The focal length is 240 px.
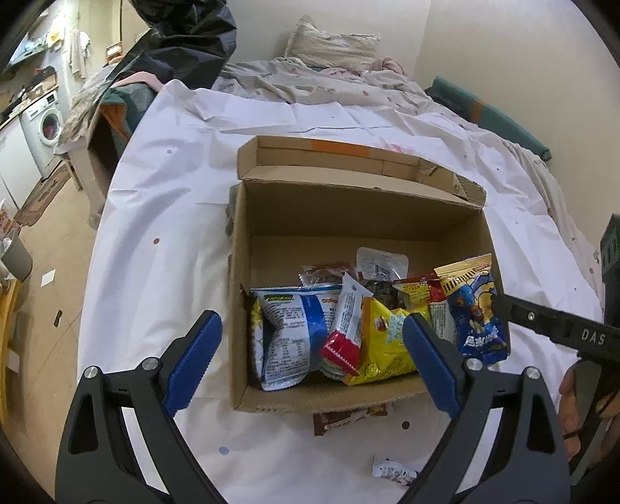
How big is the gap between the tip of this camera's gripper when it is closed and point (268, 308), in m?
0.10

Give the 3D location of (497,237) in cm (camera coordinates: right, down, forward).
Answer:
(37.2, -2.3, 37.4)

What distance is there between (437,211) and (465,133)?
0.70 m

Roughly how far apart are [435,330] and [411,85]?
3.975ft

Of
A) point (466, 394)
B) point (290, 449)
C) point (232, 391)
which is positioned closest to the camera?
point (466, 394)

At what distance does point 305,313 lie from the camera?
0.21 metres

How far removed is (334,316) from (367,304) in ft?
0.12

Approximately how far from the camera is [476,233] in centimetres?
24.7

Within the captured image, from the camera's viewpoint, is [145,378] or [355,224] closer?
[145,378]

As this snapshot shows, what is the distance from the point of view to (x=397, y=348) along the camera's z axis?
7.21 inches

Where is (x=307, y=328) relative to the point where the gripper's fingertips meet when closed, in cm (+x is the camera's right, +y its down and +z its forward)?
(-0.3, 3.5, 7.1)

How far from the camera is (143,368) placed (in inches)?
2.42

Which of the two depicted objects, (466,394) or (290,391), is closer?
(466,394)

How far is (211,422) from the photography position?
0.17 m

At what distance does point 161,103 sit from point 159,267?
1.118 ft

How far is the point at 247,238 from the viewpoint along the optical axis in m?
0.24

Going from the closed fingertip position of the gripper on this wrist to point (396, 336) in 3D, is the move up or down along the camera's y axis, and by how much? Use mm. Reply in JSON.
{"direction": "down", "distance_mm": 39}

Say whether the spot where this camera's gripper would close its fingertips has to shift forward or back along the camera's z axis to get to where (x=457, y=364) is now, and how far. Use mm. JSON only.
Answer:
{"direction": "back", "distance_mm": 63}

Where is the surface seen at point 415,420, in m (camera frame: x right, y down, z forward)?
(0.116, 0.192, 0.198)

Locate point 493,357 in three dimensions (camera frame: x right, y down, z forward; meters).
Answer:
(0.179, 0.107, 0.167)

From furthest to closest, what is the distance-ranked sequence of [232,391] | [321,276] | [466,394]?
[321,276], [232,391], [466,394]

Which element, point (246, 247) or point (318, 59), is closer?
point (246, 247)

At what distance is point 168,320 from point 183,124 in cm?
38.2

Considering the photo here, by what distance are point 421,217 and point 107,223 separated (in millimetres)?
422

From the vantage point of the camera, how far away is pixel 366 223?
0.878ft

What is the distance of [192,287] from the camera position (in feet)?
0.87

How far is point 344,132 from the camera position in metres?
0.58
